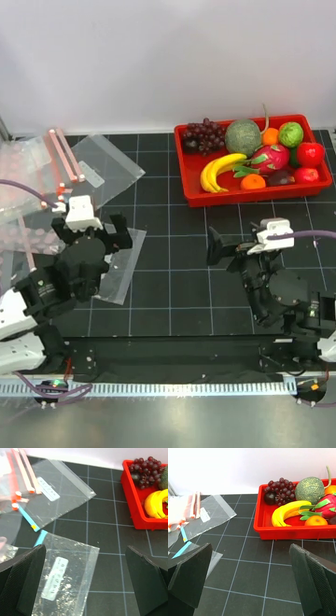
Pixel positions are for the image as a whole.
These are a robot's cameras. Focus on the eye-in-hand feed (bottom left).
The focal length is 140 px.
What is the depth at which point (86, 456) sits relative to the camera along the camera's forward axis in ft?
1.95

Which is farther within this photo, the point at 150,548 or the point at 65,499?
the point at 65,499

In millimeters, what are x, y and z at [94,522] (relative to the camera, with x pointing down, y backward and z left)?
(-32, -463, -36)

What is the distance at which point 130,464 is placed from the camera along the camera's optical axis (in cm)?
52.5

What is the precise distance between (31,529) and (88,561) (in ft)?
0.64

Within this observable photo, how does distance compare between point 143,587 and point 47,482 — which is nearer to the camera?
point 143,587

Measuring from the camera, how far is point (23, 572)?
9.9cm

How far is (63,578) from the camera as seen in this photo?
0.36 meters

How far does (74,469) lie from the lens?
0.58 meters

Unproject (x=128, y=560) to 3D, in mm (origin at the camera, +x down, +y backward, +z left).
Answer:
(29, -137, -45)

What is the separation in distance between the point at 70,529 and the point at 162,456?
52.4 cm

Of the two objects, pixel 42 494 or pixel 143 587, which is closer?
pixel 143 587

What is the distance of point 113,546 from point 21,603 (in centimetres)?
36.1

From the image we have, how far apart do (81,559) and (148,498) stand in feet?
1.03

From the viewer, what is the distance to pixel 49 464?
0.57 metres

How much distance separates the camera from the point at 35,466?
21.87 inches

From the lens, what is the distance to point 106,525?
0.46 m
